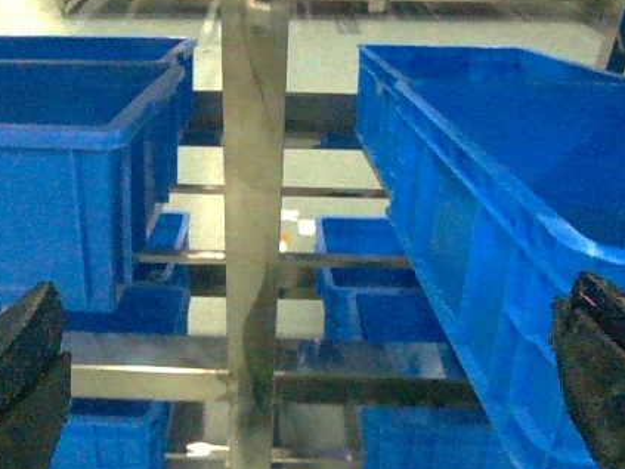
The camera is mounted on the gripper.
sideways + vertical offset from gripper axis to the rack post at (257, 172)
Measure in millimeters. left: 11 mm / down: 126 mm
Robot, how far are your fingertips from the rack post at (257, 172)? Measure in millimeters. 283 mm
